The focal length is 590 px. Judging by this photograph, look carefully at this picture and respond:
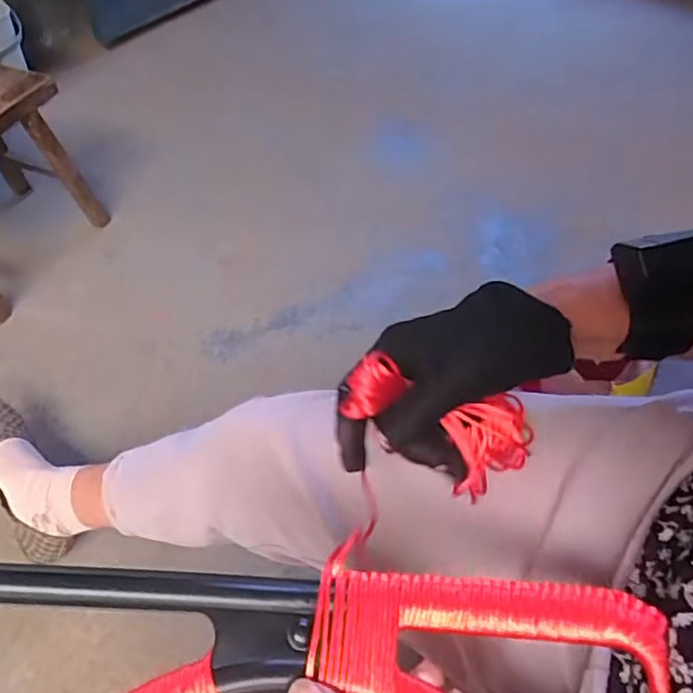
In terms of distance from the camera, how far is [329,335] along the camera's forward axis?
1.032 m

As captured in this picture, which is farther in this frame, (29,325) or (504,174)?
(504,174)

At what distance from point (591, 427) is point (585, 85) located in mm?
1517

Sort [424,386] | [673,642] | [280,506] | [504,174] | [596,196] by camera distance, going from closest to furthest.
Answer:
[673,642]
[424,386]
[280,506]
[596,196]
[504,174]

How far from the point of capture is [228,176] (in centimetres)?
143.3

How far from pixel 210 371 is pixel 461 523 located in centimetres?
63.7

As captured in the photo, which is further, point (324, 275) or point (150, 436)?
point (324, 275)

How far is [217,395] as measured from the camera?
35.95 inches

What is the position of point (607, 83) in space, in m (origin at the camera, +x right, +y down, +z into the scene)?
(0.693, -0.711, 1.593)

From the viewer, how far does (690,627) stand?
0.271 m

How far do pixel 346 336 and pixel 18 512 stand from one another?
568 mm

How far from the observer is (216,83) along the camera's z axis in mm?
1718

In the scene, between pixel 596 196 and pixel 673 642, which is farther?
pixel 596 196

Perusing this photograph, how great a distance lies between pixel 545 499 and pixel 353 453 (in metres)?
0.119

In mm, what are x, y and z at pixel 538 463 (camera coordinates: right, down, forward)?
(117, 71, 388)

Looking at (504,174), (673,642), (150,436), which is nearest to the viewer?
(673,642)

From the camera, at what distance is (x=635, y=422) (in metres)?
0.391

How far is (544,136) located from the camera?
1644 mm

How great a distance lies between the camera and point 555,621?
0.280m

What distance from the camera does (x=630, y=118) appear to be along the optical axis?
1534mm

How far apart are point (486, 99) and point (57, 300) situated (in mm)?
1293

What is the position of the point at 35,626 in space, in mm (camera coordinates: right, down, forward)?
(-386, 343, 720)

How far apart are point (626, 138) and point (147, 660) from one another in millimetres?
1522
